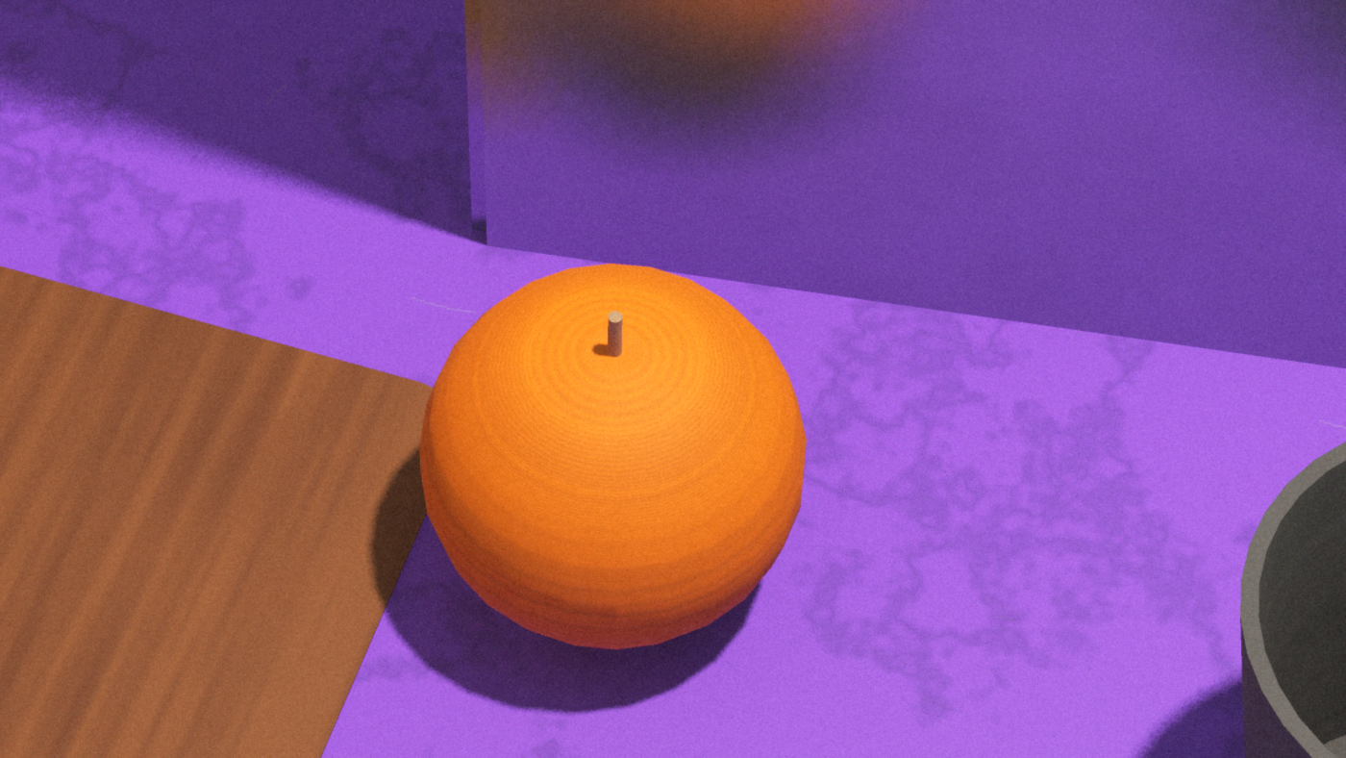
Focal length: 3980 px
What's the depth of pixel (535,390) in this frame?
around 69.3 centimeters
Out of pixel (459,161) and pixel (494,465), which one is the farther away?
pixel (459,161)
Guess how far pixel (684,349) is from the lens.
around 69.8 centimeters
